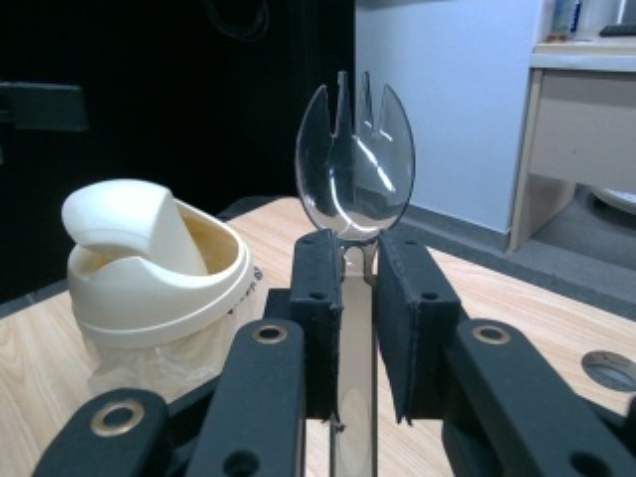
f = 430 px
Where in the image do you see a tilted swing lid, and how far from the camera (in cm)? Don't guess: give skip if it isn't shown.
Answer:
x=132, y=225, 28 cm
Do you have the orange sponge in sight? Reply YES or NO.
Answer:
NO
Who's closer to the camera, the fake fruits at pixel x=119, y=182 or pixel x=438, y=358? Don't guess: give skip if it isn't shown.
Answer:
skip
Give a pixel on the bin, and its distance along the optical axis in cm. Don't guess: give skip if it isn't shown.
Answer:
x=152, y=289, 28 cm
